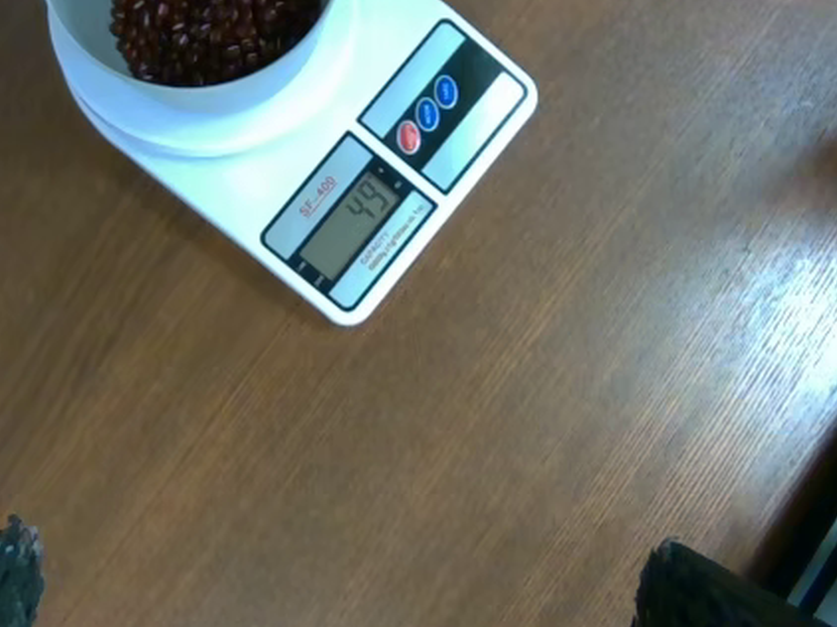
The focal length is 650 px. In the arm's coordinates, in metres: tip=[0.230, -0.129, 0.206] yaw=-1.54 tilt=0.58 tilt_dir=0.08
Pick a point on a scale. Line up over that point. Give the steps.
Scale: at (389, 185)
Spot straight below the gripper: (363, 468)
Gap right in the picture: about 0.012 m
Gap up in the picture: about 0.134 m
Picture right, in the arm's axes = (cos(yaw), sin(yaw)) = (cos(-1.54), sin(-1.54)) = (0.031, -1.000)
Picture up, in the arm's axes = (-sin(yaw), cos(yaw)) = (1.000, 0.031)
Move = gap right * picture right + gap up * picture up = 0.012 * (0.031, -1.000) + 0.134 * (1.000, 0.031) = (0.134, -0.008) m
New position = tip + move = (0.230, -0.129) + (0.134, -0.008) = (0.364, -0.137) m
Length of the move = sqrt(0.134^2 + (-0.008)^2) = 0.134 m
Lined up before moving (within 0.02 m)? 0.134 >= 0.02, so no
